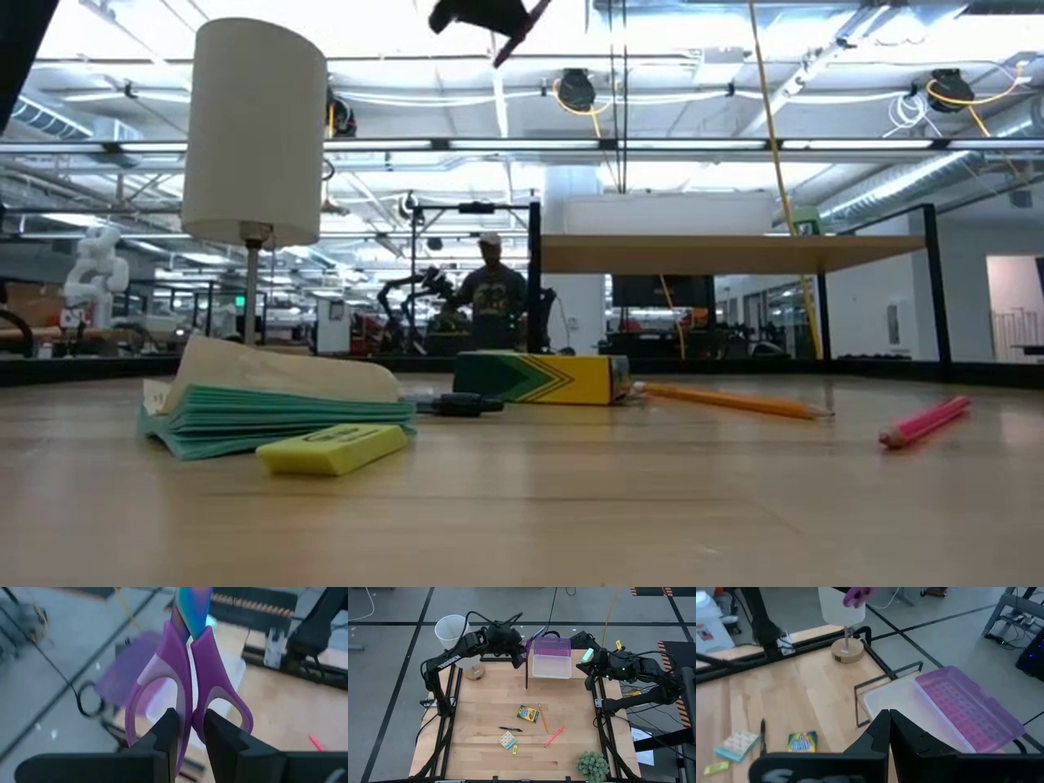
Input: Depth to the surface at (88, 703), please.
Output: 147.9 centimeters.
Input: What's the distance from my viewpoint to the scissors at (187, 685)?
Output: 8.8 centimeters.
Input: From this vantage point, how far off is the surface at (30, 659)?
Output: 189.1 centimeters.
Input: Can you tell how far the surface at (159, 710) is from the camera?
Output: 34.4 centimeters.
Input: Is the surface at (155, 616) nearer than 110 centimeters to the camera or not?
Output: No.
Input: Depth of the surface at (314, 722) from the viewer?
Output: 48.1 centimeters.
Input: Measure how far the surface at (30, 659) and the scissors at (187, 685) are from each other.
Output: 241.3 centimeters.
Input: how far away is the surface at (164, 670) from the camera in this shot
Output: 8.7 centimeters.
